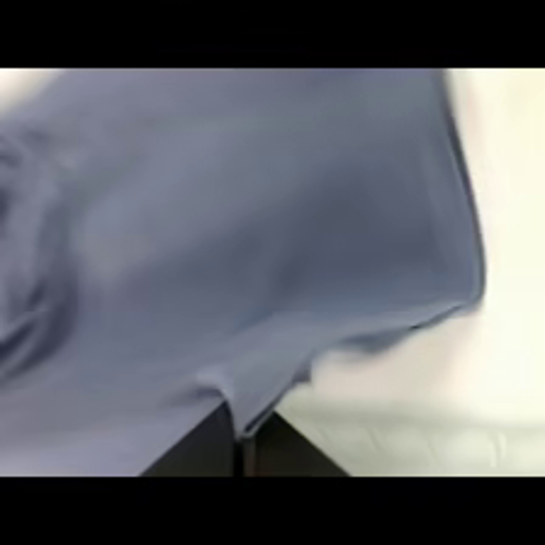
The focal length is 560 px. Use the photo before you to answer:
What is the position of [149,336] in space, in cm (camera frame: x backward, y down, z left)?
(-38.8, 2.4, 6.0)

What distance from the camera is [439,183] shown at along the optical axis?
0.29 metres

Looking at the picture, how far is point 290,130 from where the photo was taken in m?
0.32

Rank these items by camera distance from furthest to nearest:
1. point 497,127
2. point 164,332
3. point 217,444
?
1. point 164,332
2. point 497,127
3. point 217,444

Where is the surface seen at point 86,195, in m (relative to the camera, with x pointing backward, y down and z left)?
(-0.403, -0.077, 0.109)

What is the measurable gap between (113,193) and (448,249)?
22.5 centimetres

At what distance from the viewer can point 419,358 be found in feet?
1.06

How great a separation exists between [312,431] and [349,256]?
0.415 feet

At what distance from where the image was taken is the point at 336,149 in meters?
0.31

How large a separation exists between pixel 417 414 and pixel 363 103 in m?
0.18

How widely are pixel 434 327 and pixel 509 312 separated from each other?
41mm

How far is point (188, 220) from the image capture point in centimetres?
36.1

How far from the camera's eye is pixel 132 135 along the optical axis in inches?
14.84

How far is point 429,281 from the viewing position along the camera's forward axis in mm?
310

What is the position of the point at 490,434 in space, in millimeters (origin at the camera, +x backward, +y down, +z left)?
(-304, 72, -138)

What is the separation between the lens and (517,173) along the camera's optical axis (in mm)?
274

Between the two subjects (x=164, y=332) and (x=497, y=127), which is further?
(x=164, y=332)

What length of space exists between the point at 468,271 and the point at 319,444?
0.15 metres

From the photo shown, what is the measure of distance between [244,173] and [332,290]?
0.09 metres

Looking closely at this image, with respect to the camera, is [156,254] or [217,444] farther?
[156,254]

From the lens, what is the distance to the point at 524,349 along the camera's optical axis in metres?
0.29

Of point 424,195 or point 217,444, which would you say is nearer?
point 217,444

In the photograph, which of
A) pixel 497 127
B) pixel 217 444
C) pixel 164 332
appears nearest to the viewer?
pixel 217 444
